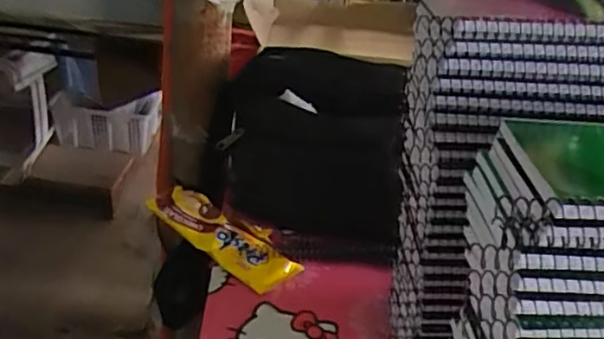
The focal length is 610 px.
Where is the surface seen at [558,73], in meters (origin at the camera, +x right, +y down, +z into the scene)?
(0.148, -0.055, 0.353)

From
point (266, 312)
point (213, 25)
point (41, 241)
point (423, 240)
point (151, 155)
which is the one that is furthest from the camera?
point (151, 155)

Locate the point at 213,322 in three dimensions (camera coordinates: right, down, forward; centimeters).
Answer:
(-7.4, 12.8, 51.1)

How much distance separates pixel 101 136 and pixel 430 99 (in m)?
1.877

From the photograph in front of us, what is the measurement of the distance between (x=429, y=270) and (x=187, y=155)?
0.342 m

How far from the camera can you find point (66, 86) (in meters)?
2.088

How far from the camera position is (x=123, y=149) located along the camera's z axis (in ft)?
6.921

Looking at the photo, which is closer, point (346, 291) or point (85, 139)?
point (346, 291)

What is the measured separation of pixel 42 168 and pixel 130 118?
1.087 feet

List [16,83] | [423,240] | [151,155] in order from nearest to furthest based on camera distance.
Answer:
1. [423,240]
2. [16,83]
3. [151,155]

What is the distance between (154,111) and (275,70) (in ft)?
5.057

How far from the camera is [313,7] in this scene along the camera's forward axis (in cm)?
108.3

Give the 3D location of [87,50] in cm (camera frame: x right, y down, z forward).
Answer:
(-58.3, -32.4, 166.3)

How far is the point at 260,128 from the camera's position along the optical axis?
597mm

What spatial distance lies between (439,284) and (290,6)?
0.812 meters

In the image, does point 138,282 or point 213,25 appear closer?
point 213,25

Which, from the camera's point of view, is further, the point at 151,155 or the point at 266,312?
the point at 151,155

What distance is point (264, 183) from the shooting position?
662 mm

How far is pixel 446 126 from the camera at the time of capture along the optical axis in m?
0.368

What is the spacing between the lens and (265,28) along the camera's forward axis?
862 millimetres

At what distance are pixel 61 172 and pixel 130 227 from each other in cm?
29.6

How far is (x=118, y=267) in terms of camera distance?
1818 millimetres

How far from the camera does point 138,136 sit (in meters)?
2.108
